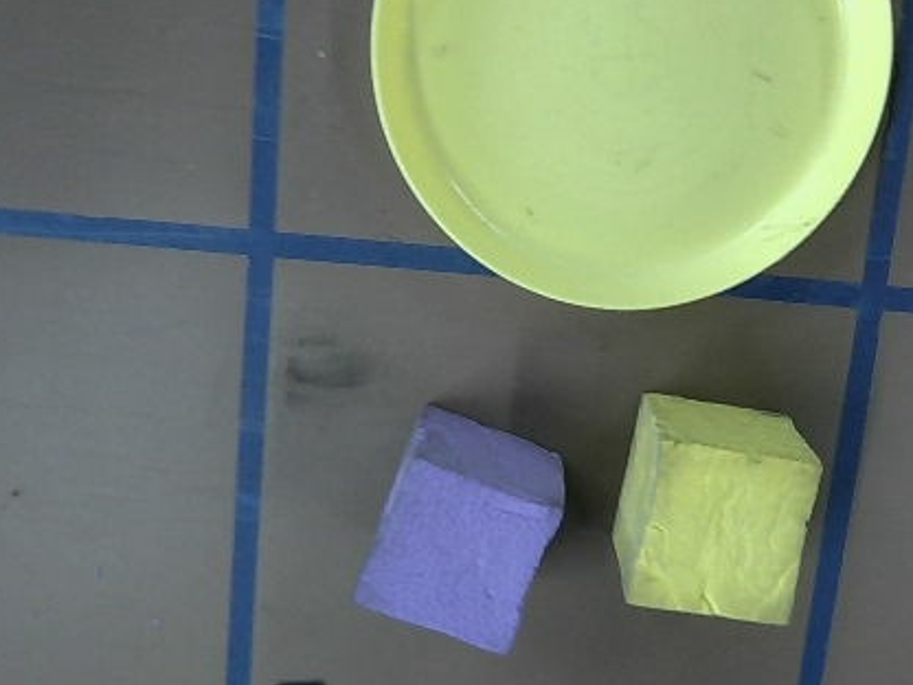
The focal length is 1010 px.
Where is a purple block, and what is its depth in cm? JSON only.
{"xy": [461, 525], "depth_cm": 34.7}
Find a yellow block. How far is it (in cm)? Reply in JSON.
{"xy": [716, 508], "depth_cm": 35.1}
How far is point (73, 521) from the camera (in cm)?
40.8
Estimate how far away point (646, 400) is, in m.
0.393
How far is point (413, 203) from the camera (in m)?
0.387
